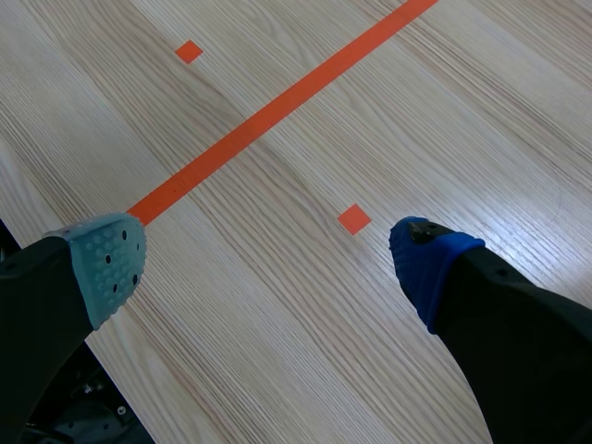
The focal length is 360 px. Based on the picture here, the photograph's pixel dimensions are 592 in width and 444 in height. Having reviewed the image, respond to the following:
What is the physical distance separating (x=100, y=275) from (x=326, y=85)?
0.905 feet

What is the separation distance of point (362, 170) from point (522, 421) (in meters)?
0.24

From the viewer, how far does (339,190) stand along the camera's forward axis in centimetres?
29.7

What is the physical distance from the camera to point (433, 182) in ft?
0.98

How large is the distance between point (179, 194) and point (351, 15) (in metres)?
0.24

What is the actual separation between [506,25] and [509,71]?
0.05 metres

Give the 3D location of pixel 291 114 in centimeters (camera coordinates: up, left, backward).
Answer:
(9.2, 0.9, -31.7)

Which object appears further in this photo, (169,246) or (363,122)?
(363,122)

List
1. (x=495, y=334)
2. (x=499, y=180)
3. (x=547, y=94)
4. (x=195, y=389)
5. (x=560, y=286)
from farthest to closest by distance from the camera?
(x=547, y=94) > (x=499, y=180) > (x=560, y=286) > (x=195, y=389) > (x=495, y=334)

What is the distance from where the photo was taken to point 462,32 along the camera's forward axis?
13.55 inches

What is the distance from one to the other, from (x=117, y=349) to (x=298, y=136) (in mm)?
217

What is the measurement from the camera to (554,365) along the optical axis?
65 millimetres

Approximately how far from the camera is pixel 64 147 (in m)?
0.31

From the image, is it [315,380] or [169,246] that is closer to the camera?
[315,380]

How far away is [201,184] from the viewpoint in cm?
29.7

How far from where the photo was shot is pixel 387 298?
0.27 meters

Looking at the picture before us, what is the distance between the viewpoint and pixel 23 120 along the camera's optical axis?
0.31 m

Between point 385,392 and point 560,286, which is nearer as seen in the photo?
point 385,392

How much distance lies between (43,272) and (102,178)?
0.25 meters

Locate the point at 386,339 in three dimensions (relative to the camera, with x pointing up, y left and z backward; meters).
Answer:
(-0.087, -0.062, -0.264)

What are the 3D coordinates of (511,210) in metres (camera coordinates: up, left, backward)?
(0.008, -0.172, -0.293)

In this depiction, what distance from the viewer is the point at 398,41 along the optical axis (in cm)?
34.1

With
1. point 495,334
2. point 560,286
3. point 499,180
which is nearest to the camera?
point 495,334
